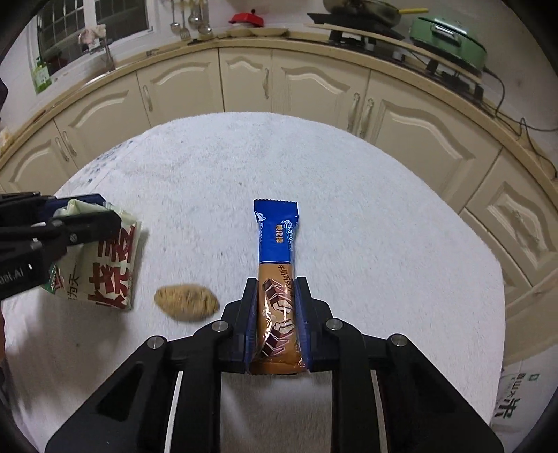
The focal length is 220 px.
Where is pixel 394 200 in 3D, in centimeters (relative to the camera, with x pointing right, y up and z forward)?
(10.7, 2.6, 16.7)

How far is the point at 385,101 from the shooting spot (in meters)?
0.44

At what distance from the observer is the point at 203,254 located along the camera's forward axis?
137 mm

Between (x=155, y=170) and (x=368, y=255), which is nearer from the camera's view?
(x=368, y=255)

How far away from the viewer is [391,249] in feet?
0.45

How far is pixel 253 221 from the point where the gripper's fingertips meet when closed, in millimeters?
51

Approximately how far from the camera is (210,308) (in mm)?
111

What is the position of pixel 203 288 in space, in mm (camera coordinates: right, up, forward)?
(-41, -35, 117)

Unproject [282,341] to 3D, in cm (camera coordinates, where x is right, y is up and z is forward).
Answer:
(0.4, -5.2, 9.0)

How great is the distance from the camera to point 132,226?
0.12m

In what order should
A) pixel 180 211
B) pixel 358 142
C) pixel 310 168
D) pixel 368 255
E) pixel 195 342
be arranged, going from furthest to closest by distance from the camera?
pixel 358 142, pixel 310 168, pixel 180 211, pixel 368 255, pixel 195 342

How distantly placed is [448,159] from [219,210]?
22.19 inches

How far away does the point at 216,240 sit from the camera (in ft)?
0.47

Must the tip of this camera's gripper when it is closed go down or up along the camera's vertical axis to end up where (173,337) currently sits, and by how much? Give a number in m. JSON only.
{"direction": "down", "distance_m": 0.026}

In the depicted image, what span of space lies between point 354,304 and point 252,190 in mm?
115

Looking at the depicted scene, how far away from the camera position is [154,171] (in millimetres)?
195

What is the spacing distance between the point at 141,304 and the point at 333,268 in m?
0.13

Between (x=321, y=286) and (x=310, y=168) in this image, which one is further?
(x=310, y=168)

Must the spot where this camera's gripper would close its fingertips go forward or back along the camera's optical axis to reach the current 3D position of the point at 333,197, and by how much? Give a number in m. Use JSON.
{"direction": "forward", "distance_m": 0.039}

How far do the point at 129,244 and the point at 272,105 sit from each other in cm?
84.2

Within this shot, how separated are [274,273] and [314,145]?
6.22 inches

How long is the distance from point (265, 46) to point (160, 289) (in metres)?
0.86

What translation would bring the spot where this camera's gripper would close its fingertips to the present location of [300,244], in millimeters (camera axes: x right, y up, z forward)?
(17, 27, 13)

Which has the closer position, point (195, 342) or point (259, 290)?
point (195, 342)

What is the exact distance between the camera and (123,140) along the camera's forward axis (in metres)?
0.77

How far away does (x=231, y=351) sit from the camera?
0.217ft

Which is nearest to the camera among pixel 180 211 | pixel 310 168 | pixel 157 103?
pixel 180 211
